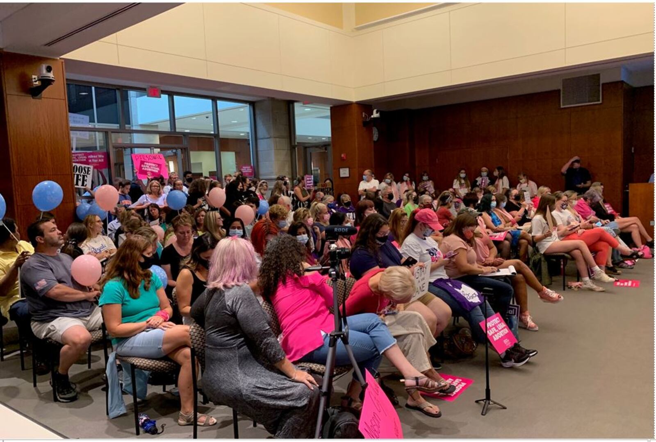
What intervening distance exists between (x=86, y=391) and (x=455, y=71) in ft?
29.3

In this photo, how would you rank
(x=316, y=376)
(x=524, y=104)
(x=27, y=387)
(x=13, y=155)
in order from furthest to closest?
1. (x=524, y=104)
2. (x=13, y=155)
3. (x=27, y=387)
4. (x=316, y=376)

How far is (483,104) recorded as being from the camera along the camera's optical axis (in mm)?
12703

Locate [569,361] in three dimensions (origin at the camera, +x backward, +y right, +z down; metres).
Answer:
(-3.77, 1.90, 1.11)

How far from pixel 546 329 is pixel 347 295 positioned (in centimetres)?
242

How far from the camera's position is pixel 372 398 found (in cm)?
234

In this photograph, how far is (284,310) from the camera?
2.67 metres

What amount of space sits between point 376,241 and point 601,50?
285 inches

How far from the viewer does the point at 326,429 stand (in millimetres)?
2309

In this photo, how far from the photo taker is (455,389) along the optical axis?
11.0 feet

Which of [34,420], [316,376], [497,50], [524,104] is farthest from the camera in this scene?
[524,104]

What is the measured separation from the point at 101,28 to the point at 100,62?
7.25ft

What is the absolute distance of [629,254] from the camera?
7.01m

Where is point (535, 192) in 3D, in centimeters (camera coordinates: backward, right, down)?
(-1157, 503, -68)

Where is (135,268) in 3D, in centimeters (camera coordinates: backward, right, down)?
(-309, -124, 31)

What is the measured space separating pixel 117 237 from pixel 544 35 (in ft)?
26.9

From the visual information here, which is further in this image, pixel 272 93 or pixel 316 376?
pixel 272 93

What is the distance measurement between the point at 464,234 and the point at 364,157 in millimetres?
8139

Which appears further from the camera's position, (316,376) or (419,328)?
(419,328)

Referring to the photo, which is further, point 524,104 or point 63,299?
point 524,104

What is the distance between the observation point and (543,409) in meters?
3.03

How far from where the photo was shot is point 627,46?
8211 mm

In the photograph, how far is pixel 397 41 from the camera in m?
10.6
